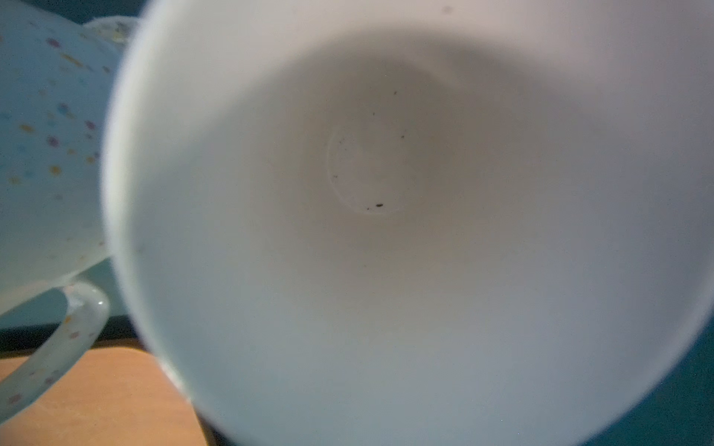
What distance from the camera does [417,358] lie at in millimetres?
61

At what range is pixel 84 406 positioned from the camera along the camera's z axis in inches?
7.20

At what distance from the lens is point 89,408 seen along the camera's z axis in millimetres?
184

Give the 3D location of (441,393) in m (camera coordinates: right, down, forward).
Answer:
(0.018, 0.038, 0.054)

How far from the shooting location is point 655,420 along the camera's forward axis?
195mm

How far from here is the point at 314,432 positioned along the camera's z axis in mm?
54

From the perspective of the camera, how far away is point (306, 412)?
61mm

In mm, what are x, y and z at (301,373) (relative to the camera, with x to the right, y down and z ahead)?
(-12, 33, 53)

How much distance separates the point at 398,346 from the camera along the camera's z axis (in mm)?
63

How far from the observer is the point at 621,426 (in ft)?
0.64

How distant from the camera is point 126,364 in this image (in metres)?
0.17

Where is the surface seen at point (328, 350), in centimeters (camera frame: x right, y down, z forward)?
(-0.7, 3.1, 5.7)
